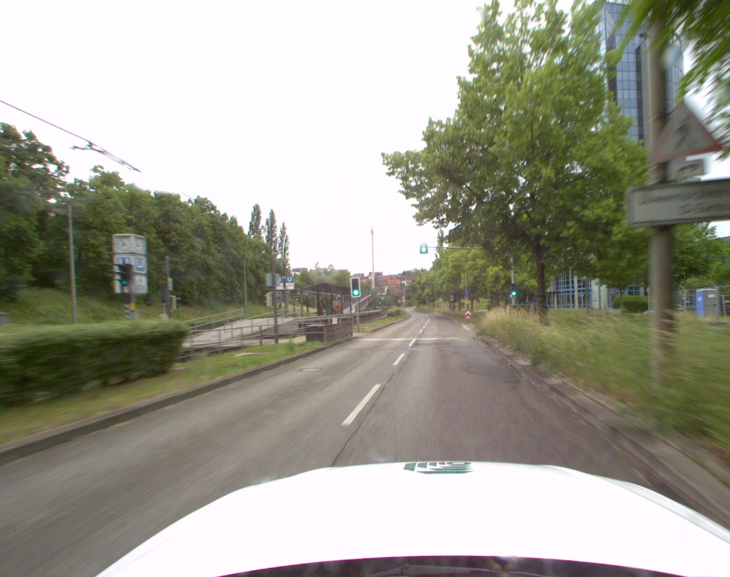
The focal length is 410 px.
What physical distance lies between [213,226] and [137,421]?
70470 mm

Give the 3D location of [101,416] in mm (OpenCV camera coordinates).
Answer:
(-3611, 1794, 6410)

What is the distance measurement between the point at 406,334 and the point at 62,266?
35.4 meters

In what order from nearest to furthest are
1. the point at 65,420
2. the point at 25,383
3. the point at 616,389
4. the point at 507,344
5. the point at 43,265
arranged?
1. the point at 616,389
2. the point at 65,420
3. the point at 25,383
4. the point at 507,344
5. the point at 43,265

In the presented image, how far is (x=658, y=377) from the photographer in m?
4.03

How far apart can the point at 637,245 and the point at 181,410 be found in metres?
11.7

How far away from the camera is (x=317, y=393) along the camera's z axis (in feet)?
26.8

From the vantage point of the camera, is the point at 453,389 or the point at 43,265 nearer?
the point at 453,389

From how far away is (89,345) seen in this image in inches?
331

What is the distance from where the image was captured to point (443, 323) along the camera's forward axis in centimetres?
3666

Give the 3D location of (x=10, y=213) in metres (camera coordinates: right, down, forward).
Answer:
(-26.10, -5.45, 36.26)

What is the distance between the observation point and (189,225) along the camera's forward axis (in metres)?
62.2

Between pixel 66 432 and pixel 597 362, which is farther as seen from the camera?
pixel 597 362

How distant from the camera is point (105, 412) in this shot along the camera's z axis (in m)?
6.70

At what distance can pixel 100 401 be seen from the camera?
24.3ft

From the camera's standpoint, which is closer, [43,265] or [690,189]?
[690,189]

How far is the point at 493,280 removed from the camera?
3447cm

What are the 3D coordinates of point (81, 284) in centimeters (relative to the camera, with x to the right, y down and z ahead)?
(-2634, -22, 4433)

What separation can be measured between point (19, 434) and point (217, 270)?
69667 millimetres

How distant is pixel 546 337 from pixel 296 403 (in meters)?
5.65

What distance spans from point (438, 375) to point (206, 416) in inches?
201

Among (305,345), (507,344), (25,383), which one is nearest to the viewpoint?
(25,383)

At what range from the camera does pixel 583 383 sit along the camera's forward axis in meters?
5.94
